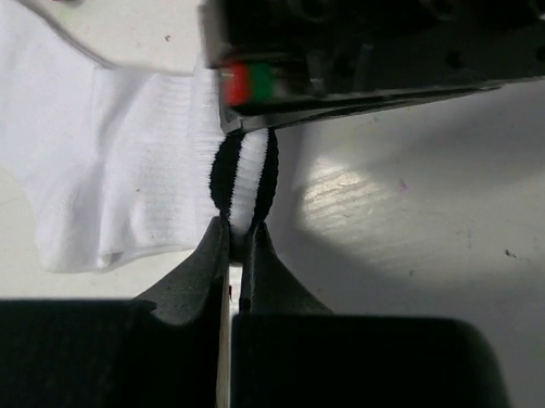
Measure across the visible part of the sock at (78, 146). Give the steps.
Physical span ≈ 9.2 cm
Edge pixels: (40, 250), (109, 65)
Apparent span = √((109 - 40)² + (250 - 65)²) = 197 px
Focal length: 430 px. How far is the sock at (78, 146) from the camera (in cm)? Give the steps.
Distance from the camera = focal length · physical span / apparent span = 430 · 9.2 / 197 = 20.1 cm
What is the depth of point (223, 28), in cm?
5.2
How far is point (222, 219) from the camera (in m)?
0.143
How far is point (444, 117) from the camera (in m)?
0.142
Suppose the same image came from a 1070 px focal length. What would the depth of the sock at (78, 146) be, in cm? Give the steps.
Distance from the camera = focal length · physical span / apparent span = 1070 · 9.2 / 197 = 50.0 cm
